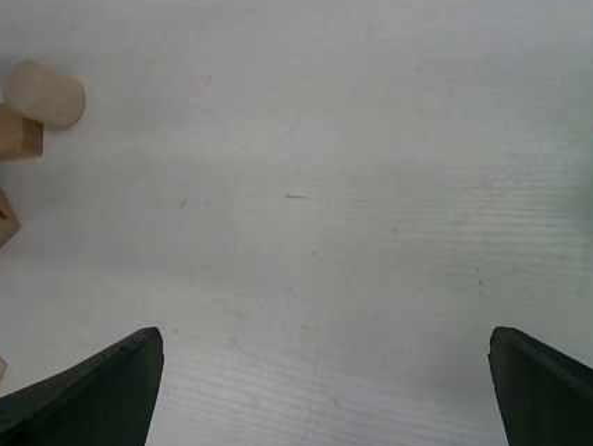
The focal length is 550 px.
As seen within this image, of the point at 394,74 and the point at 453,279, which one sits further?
the point at 394,74

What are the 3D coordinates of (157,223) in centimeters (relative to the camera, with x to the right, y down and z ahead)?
(-7.3, 0.1, 29.8)

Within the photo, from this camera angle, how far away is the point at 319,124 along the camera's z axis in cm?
26.8

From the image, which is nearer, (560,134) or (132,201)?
(560,134)

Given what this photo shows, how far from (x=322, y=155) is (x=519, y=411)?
0.17 metres

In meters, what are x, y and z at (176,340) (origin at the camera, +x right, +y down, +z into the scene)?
(-0.062, 0.061, 0.284)

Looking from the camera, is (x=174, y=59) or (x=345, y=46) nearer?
(x=345, y=46)

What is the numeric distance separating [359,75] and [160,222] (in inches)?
5.05

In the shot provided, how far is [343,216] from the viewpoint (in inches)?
10.12

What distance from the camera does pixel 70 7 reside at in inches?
13.58

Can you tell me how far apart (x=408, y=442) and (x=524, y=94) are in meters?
0.16

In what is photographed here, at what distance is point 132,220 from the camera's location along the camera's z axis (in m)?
0.30

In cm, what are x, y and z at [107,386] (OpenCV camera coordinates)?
(-3.9, 3.4, 11.3)

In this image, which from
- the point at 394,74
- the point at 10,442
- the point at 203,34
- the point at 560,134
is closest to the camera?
the point at 10,442

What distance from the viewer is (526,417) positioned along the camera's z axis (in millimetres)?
115

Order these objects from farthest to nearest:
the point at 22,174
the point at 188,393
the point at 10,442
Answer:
the point at 22,174 → the point at 188,393 → the point at 10,442

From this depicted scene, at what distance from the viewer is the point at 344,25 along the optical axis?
27.1 centimetres

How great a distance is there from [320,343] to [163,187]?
4.75 inches

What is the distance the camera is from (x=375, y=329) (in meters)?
0.24

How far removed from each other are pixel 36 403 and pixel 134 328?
0.21 m

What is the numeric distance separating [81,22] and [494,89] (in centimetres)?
24.4

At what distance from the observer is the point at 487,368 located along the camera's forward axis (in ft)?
0.73

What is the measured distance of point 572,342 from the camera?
21.0 centimetres
